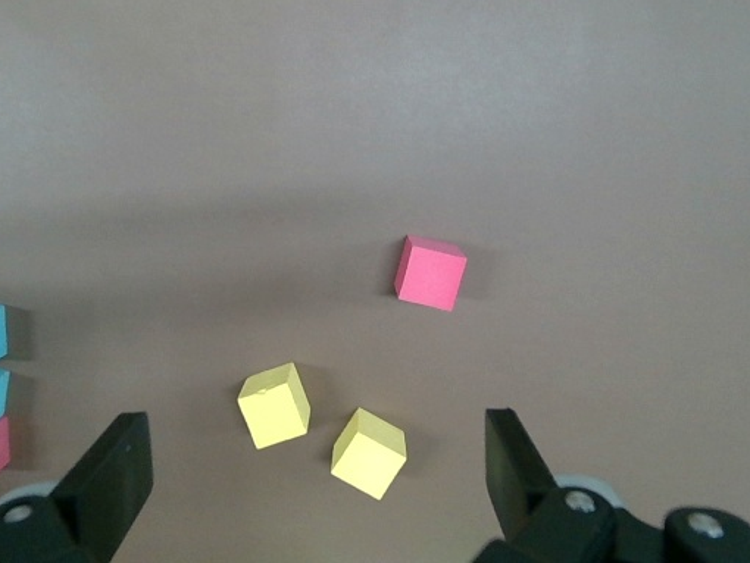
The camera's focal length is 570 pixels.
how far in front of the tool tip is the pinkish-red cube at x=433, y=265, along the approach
42.4 cm

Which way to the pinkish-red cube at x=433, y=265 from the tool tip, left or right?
right

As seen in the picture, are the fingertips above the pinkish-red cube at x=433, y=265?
no

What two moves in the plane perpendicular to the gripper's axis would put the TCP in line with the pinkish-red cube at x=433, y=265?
right: 9.4 cm; down: 4.4 cm

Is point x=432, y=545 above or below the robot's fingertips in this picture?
below

